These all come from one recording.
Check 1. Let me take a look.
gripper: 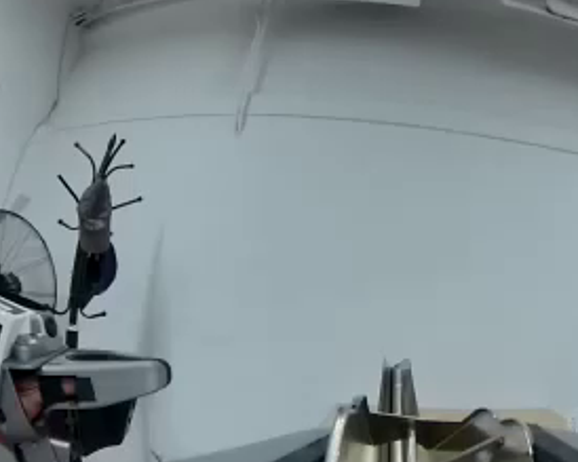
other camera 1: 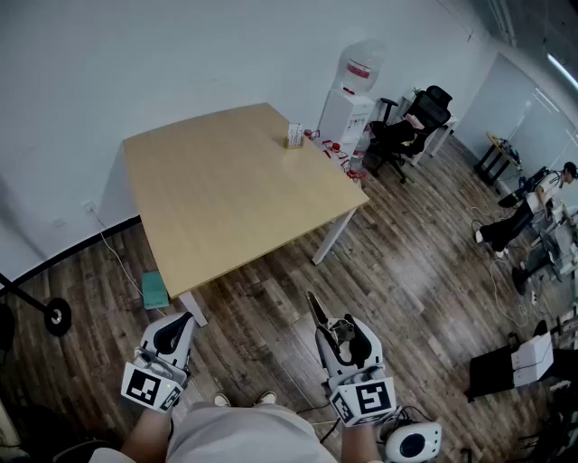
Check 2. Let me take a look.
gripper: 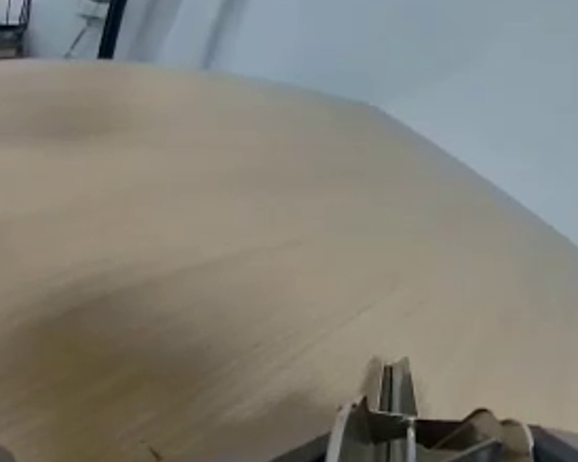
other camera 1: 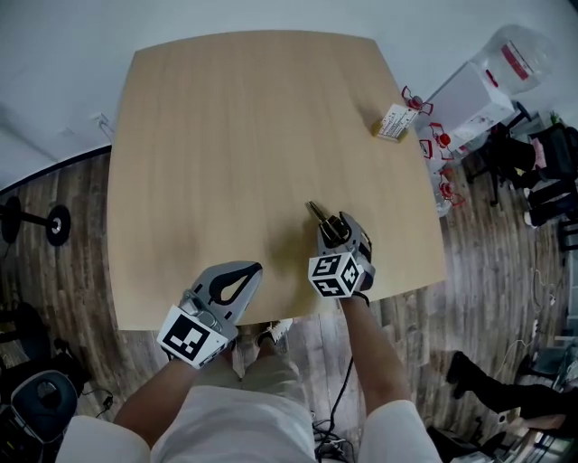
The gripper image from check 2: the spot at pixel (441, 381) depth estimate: 17 cm
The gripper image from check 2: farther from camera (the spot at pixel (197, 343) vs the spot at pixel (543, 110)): The spot at pixel (543, 110)
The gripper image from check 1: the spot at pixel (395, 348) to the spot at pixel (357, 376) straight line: 22 cm
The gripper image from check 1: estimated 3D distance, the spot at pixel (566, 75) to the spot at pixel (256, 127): 191 cm
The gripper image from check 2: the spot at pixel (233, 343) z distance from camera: 17 cm
